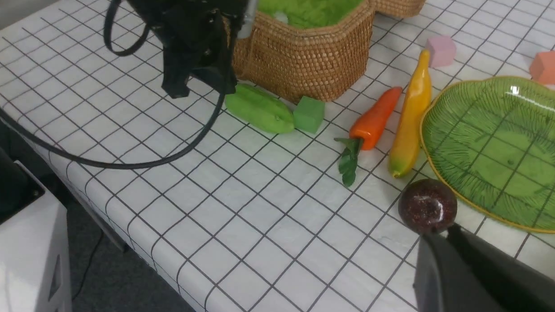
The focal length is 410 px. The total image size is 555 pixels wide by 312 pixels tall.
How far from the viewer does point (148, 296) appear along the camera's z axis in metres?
1.264

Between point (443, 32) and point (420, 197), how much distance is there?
0.400 metres

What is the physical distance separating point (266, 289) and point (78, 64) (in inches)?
20.65

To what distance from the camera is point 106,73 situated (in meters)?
0.698

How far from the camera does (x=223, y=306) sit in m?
0.438

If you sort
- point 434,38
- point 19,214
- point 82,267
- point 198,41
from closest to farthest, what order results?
1. point 198,41
2. point 19,214
3. point 434,38
4. point 82,267

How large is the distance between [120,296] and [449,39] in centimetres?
115.9

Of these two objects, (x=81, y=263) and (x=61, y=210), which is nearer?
(x=61, y=210)

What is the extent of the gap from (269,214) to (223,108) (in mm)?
202

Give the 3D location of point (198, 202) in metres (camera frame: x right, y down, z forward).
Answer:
(-0.102, 0.060, 0.523)

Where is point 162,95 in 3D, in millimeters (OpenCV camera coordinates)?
(-183, -96, 655)

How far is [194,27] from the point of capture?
0.405 m

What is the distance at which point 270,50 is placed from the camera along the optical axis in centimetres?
56.2

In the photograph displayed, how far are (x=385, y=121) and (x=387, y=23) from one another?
0.881 feet

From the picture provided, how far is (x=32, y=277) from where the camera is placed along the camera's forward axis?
51.0cm

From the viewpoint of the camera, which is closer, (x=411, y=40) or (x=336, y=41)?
(x=336, y=41)

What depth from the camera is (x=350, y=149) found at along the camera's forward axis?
0.508 metres

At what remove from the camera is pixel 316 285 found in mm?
445

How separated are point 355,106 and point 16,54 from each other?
61.0cm

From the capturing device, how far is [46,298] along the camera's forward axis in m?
0.528

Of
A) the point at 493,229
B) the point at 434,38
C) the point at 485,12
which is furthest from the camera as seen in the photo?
the point at 485,12

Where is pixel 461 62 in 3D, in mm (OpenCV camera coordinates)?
(302, -154, 668)
